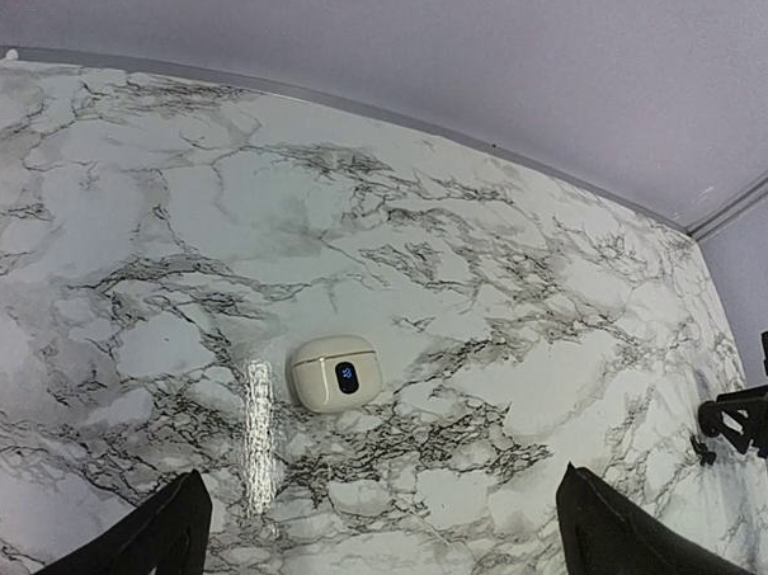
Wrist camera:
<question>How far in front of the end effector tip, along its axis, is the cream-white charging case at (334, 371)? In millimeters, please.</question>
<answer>133 millimeters.</answer>
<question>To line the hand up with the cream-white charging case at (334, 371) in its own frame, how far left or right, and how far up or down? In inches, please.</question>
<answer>Left by 1.1 inches, then down by 2.4 inches.</answer>
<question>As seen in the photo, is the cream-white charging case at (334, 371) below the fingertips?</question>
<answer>No.</answer>
